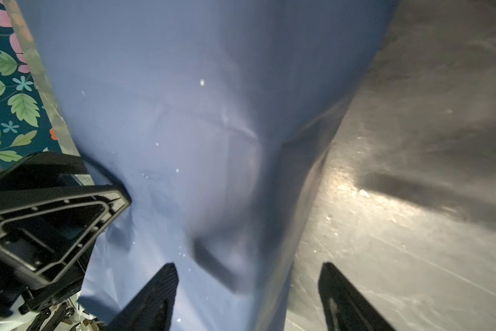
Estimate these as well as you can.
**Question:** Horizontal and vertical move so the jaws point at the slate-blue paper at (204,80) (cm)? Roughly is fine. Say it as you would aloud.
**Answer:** Left one centimetre; up eight centimetres

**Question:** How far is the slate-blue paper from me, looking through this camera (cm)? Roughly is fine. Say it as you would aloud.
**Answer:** Five centimetres

